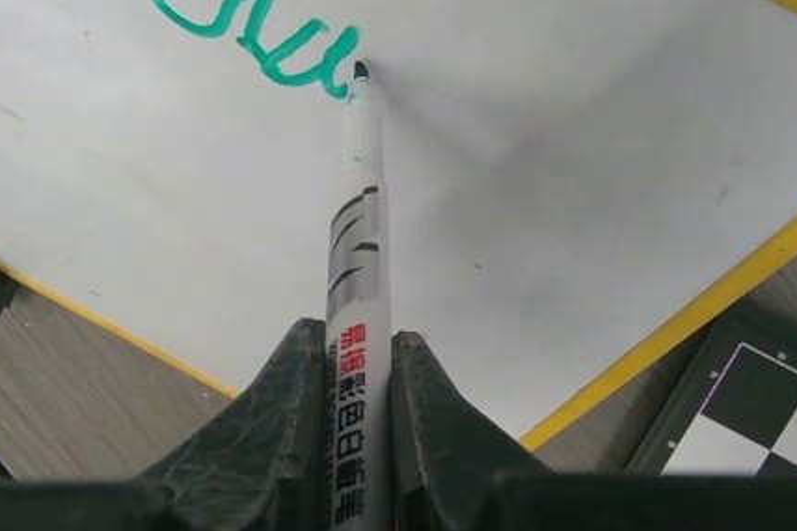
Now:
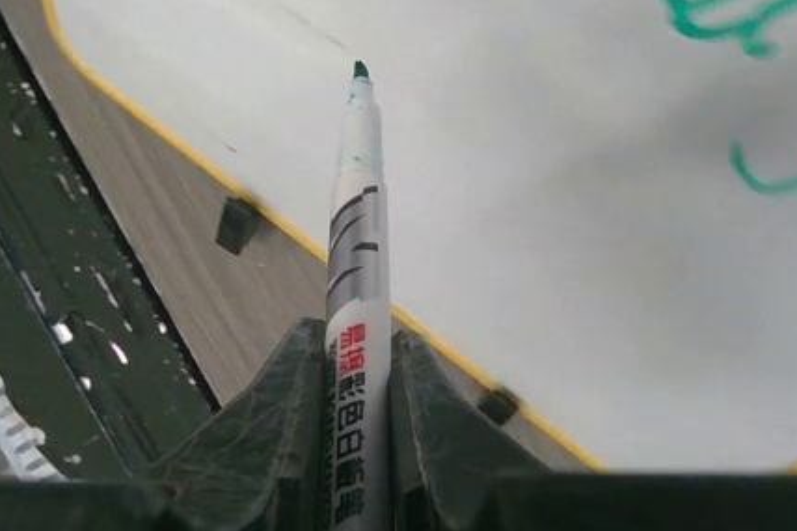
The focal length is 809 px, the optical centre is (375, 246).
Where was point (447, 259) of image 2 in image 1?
[182, 301]
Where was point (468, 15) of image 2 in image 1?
[104, 78]
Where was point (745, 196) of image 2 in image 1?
hidden
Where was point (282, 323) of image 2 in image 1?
[59, 381]
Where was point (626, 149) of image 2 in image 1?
[276, 187]
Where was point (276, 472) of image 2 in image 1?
on the gripper
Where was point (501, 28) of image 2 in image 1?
[136, 88]
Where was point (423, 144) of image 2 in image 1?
[118, 198]
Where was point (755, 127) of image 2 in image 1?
hidden
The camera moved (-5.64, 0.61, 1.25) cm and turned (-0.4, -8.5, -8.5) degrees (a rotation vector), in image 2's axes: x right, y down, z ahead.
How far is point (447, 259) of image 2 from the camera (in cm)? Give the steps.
Same point in image 1: (182, 301)
Lens distortion: small
Corrected for the turn = (182, 301) rotated by (0.4, 8.5, 8.5) degrees = (300, 274)
Shift in x = 300 - 447 = -147 px
Pixels from centre = 300 - 375 = -75 px
Depth = (focal length × move right - pixels from centre × move ahead) / shift = (809 × (-5.64) - (-75) × 1.25) / (-147) = (-4562.76 - (-93.75)) / (-147) = -4469.01 / (-147) = 30.4 cm
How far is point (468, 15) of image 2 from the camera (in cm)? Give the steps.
Same point in image 1: (104, 78)
Lens distortion: small
Corrected for the turn = (104, 78) rotated by (0.4, 8.5, 8.5) degrees = (258, 50)
Shift in x = 258 - 468 = -210 px
Pixels from centre = 258 - 375 = -117 px
Depth = (focal length × move right - pixels from centre × move ahead) / shift = (809 × (-5.64) - (-117) × 1.25) / (-210) = (-4562.76 - (-146.25)) / (-210) = -4416.51 / (-210) = 21.0 cm
